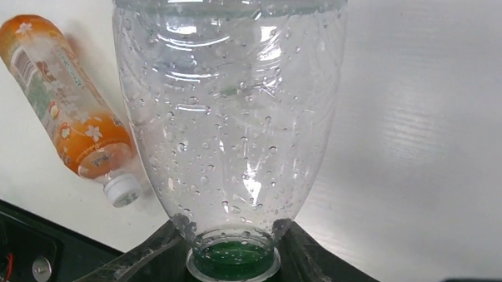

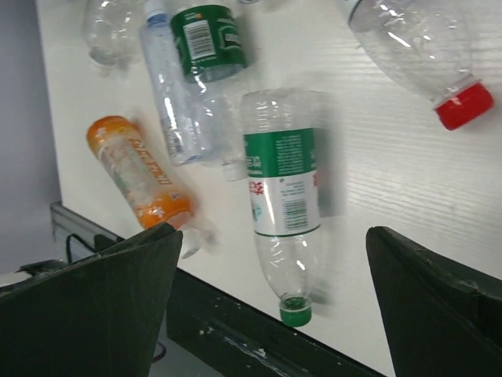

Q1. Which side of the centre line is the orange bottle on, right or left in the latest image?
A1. left

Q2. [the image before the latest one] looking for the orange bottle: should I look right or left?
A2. left

